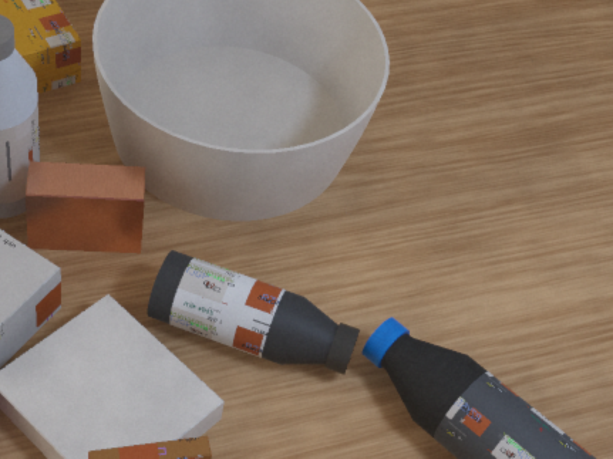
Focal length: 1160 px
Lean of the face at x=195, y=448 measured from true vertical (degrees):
88
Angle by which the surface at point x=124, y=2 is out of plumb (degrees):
7
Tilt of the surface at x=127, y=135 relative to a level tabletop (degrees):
80
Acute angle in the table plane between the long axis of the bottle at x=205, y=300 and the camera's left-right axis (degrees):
18
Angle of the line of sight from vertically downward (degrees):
40
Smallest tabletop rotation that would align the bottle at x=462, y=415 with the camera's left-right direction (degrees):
42
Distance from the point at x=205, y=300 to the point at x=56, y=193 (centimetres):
11.7
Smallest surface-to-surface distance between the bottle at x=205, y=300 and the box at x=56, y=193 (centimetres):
2.8
